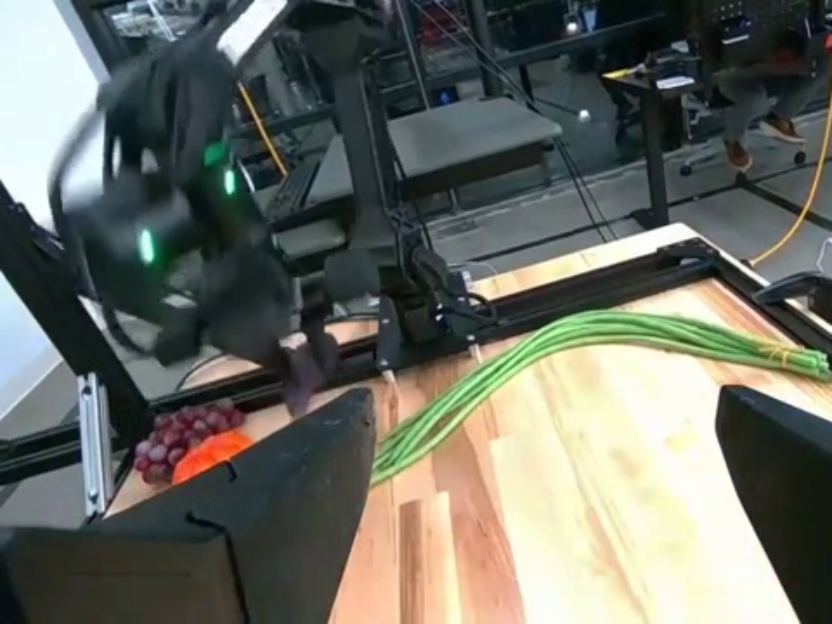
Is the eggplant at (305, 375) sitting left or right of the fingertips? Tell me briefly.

Left.

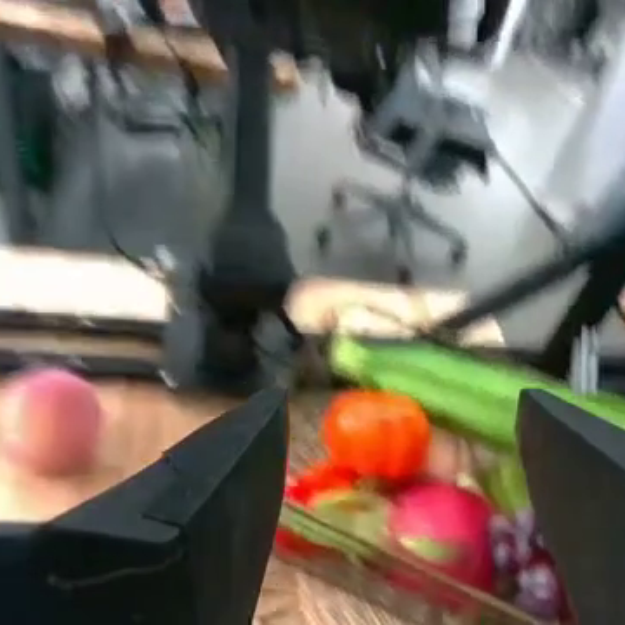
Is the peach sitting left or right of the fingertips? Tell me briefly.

Left.

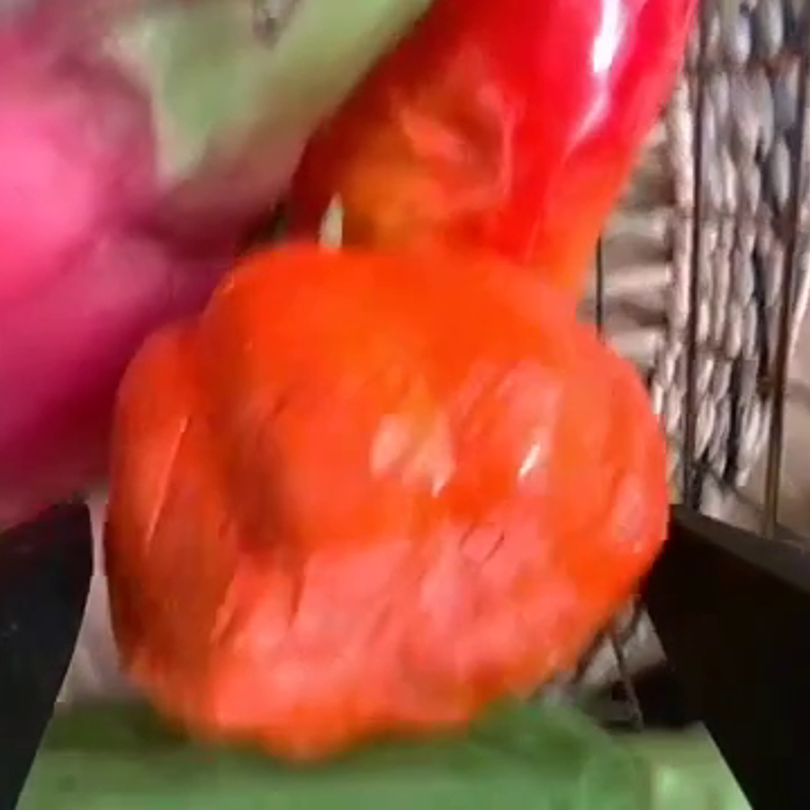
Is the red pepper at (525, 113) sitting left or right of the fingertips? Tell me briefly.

Right.

